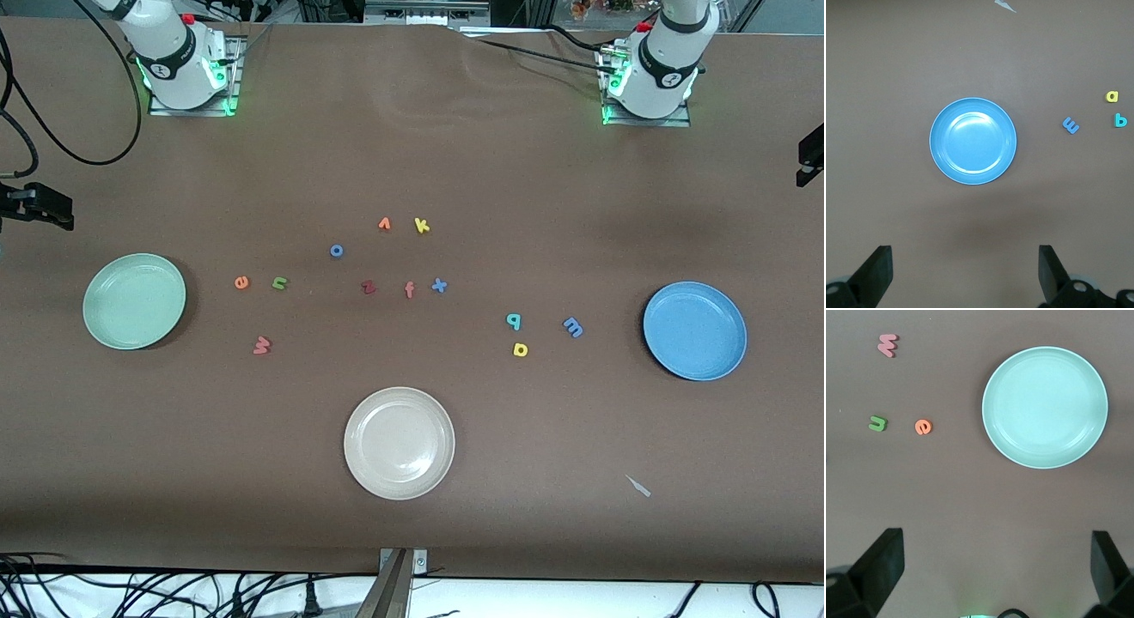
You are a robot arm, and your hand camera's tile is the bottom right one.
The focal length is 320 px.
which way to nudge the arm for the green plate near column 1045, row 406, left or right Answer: right
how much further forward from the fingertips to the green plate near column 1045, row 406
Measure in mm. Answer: 367 mm
